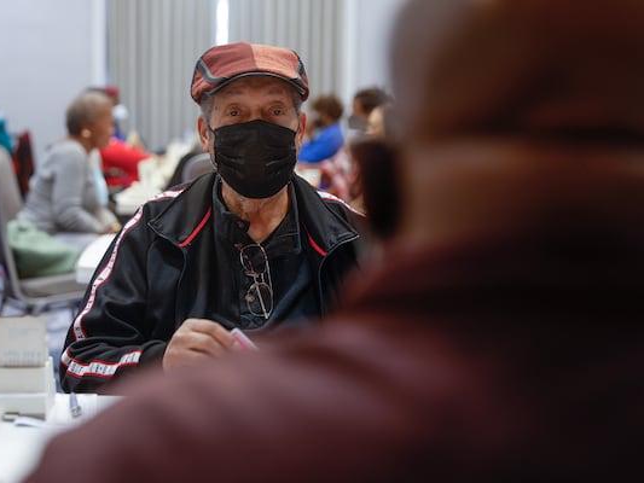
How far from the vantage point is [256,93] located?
217 centimetres

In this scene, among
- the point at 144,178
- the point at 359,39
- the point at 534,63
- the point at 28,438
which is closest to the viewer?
the point at 534,63

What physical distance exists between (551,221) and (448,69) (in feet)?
0.39

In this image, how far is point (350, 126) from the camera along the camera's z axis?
6315mm

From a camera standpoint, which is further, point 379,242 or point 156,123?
point 156,123

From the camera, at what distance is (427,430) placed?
61 cm

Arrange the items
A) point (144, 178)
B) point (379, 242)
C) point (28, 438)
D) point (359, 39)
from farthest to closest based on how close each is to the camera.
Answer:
point (359, 39)
point (144, 178)
point (28, 438)
point (379, 242)

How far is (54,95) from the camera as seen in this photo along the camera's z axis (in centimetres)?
1115

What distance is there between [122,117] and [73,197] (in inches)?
216

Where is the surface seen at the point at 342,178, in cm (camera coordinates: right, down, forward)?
(11, -35, 584)

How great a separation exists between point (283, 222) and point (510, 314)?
151 centimetres

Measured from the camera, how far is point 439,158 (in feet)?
2.23

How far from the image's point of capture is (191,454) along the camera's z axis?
0.63 meters

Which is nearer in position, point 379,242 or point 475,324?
point 475,324

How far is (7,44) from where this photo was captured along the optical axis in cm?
1098

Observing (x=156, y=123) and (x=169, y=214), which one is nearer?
(x=169, y=214)

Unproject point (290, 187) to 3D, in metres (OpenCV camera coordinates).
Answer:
(-0.07, -0.11, 2.20)

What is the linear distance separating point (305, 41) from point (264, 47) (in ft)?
31.5

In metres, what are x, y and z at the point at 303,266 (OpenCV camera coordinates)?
(-0.04, 0.05, 2.11)

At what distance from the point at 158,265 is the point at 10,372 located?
0.41m

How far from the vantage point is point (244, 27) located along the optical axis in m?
11.7

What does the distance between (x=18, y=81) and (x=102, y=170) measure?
4.53m

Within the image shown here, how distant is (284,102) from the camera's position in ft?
7.20
